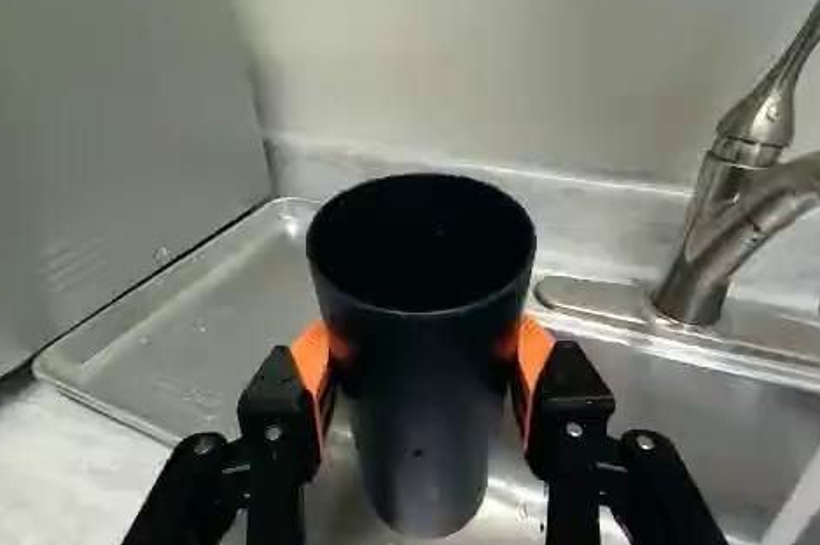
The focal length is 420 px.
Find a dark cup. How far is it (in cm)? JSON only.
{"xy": [422, 257], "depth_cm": 19.1}
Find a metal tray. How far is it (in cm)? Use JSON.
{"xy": [165, 358], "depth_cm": 35.3}
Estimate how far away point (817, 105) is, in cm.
35.6
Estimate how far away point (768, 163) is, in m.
0.290
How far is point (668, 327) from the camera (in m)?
0.367
